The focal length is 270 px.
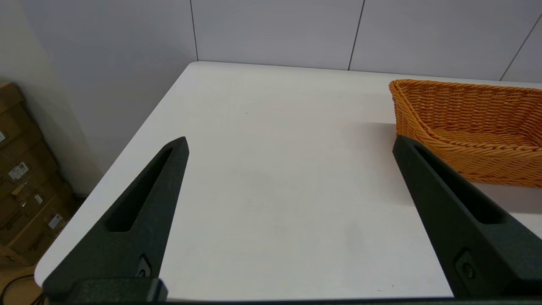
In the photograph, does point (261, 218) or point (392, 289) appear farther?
point (261, 218)

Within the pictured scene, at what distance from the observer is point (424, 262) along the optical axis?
309 mm

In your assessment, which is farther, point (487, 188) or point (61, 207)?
point (61, 207)

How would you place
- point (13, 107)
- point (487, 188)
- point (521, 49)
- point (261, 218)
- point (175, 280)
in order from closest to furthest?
1. point (175, 280)
2. point (261, 218)
3. point (487, 188)
4. point (521, 49)
5. point (13, 107)

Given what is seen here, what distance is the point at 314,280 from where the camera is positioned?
0.28 metres

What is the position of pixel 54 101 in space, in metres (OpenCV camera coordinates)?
(-0.698, -0.172, 0.856)

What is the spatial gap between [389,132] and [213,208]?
0.36 meters

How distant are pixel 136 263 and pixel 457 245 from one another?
0.09 metres

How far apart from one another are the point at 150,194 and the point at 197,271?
8.94 inches

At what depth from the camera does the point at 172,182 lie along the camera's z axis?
3.94 inches

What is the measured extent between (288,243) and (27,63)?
931mm

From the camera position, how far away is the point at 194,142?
449mm

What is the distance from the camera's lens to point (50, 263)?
270mm

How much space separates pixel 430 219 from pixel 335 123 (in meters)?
0.44

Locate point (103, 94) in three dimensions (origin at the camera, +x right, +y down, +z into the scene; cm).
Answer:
(-49.8, -17.9, 78.4)

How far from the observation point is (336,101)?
596mm

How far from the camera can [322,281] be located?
0.929ft

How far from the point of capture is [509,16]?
25.79 inches

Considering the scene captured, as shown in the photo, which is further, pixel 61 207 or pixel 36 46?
pixel 61 207

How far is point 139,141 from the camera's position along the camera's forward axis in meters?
0.44

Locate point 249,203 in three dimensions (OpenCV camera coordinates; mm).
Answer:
(-34, 62, 357)

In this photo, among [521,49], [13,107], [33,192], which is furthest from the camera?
[33,192]

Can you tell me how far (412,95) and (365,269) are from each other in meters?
0.34
